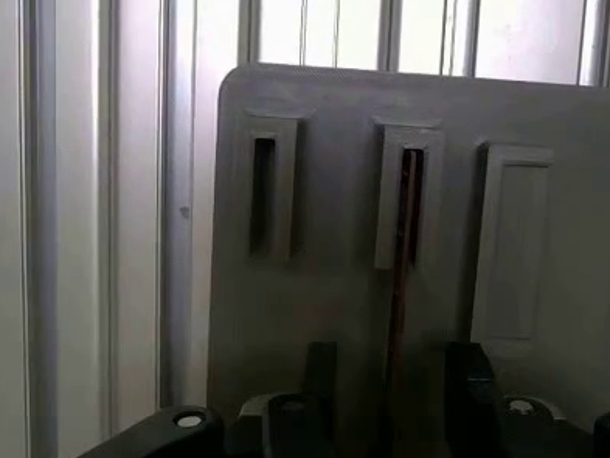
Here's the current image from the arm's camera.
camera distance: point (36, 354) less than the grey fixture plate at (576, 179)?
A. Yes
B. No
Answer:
B
